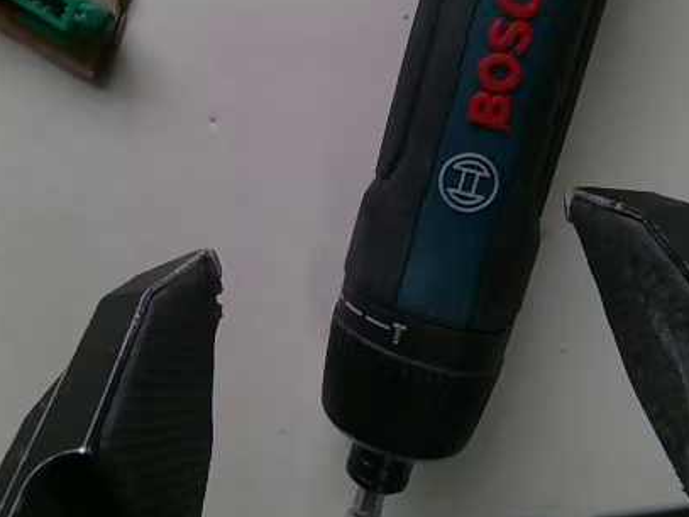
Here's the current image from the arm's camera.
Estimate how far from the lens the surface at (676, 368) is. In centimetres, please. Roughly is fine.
7
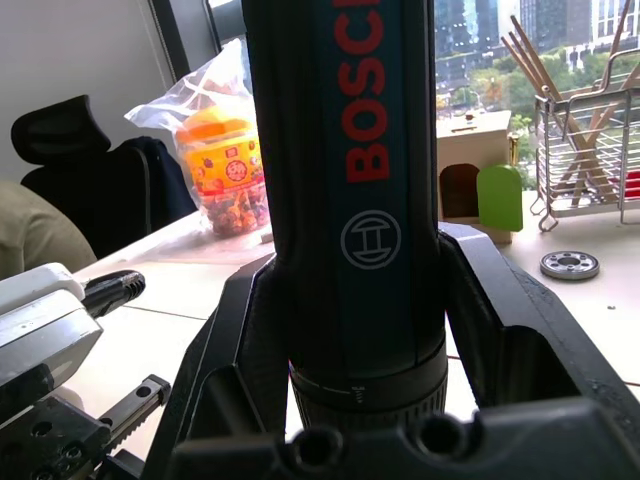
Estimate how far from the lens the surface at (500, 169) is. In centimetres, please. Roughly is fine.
37
